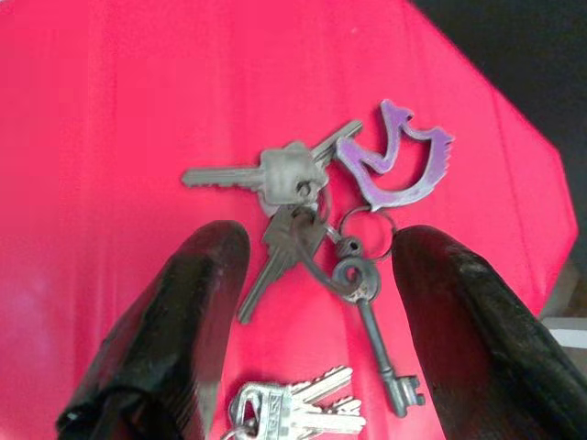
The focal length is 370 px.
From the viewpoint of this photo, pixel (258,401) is 12.2 cm away.
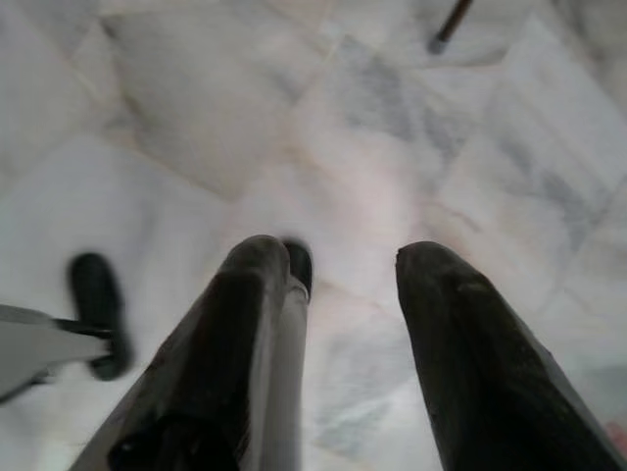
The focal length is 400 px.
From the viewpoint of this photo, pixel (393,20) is 66.2 cm away.
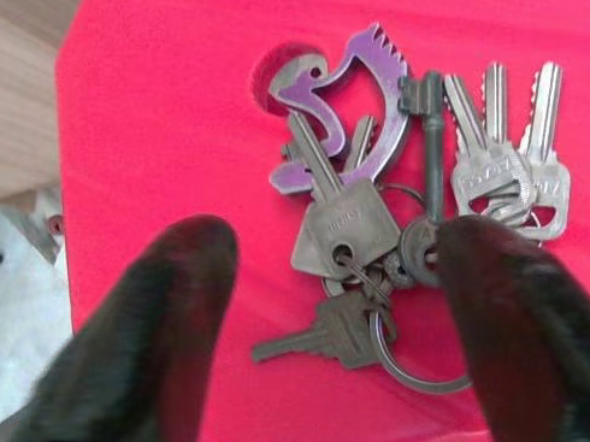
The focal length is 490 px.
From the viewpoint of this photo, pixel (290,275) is 15.7 cm away.
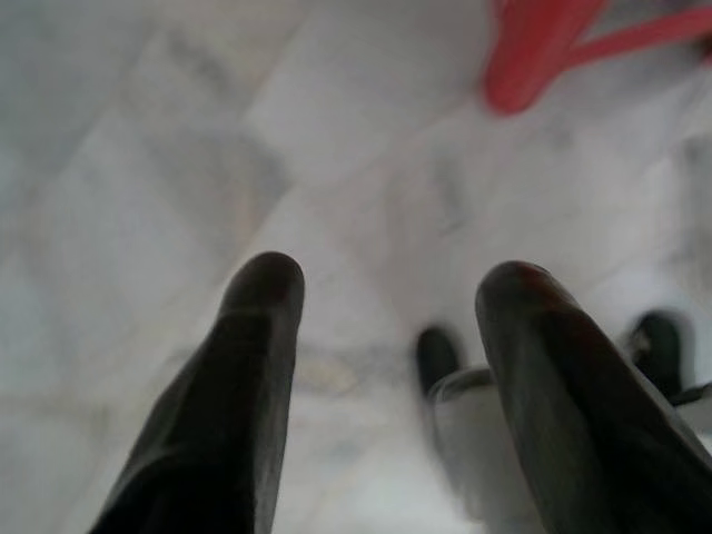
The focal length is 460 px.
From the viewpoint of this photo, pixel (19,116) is 86.6 cm away.
